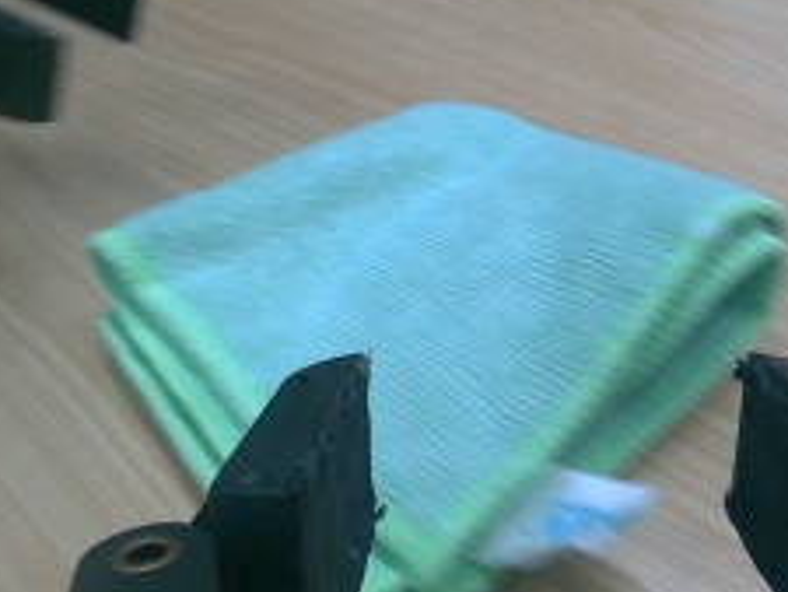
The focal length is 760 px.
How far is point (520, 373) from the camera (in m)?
0.15
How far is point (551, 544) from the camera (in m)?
0.14
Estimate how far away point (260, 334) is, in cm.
17.7
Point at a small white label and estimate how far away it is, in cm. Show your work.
Pixel: (579, 509)
Edges: (535, 487), (589, 551)
Apparent size = sqrt((589 - 535)^2 + (551 - 487)^2) = 84 px
True size ≈ 1.5 cm
Depth = focal length * true size / apparent size = 760 * 1.5 / 84 = 13.6 cm
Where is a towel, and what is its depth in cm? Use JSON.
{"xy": [544, 271], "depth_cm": 16.4}
